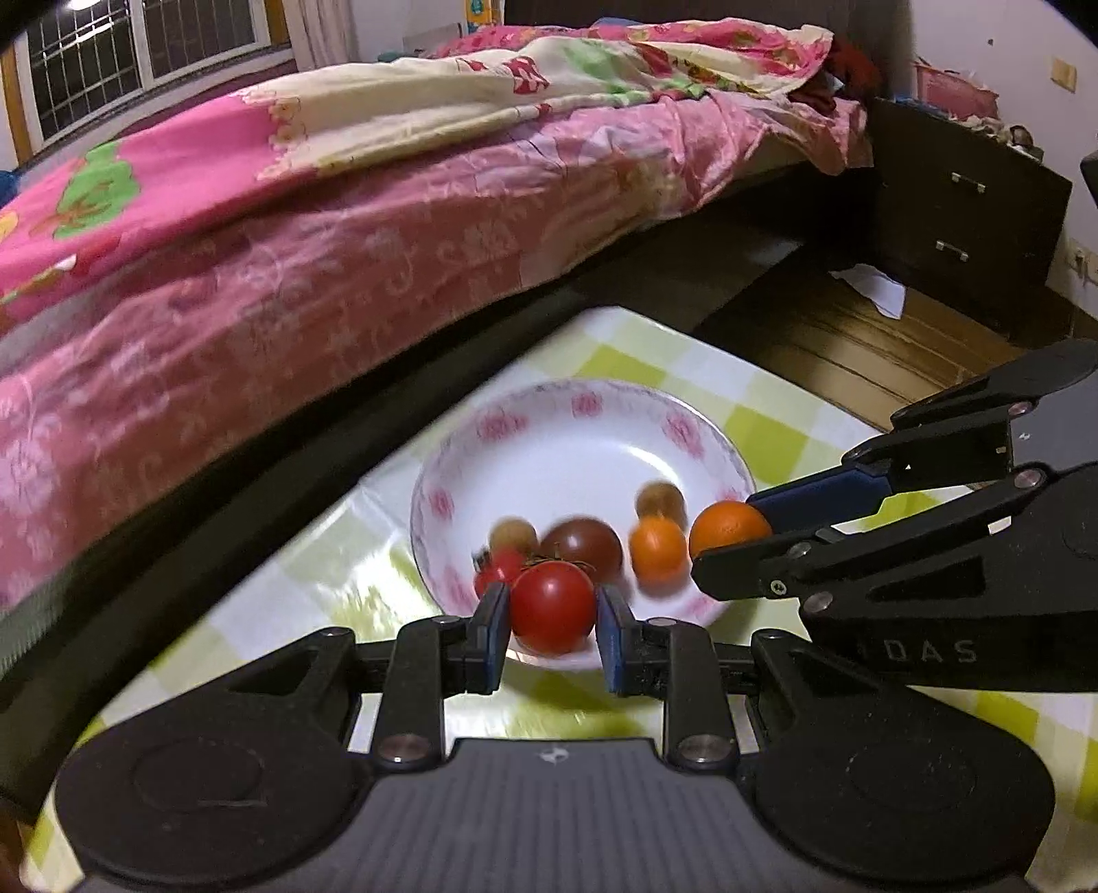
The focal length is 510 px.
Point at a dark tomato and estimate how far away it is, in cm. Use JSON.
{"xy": [582, 543], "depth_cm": 23.2}
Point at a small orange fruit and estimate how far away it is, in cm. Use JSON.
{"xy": [658, 548], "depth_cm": 24.2}
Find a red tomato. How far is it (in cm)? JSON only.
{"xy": [553, 606], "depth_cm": 14.3}
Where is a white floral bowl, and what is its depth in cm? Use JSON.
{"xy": [591, 440], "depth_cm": 31.7}
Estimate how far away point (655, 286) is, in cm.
48.4
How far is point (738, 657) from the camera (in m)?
0.096
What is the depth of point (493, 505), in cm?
29.2
